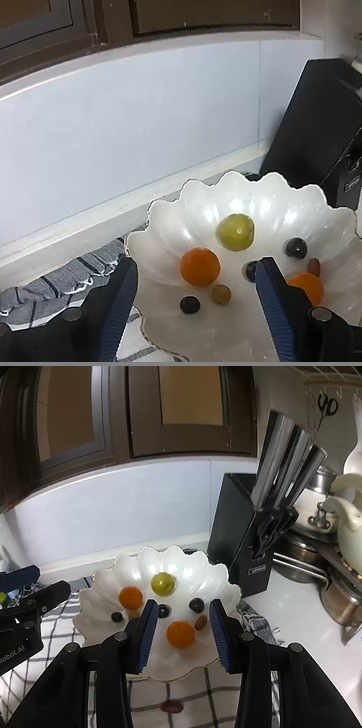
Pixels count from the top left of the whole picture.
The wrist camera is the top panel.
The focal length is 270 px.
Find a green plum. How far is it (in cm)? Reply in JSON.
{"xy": [235, 231], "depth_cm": 33.1}
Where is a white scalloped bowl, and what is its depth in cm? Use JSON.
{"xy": [243, 349], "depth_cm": 24.4}
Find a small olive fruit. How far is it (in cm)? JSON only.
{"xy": [222, 294], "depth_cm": 28.6}
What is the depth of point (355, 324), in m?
0.20
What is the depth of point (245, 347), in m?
0.25
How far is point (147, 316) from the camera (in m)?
0.24
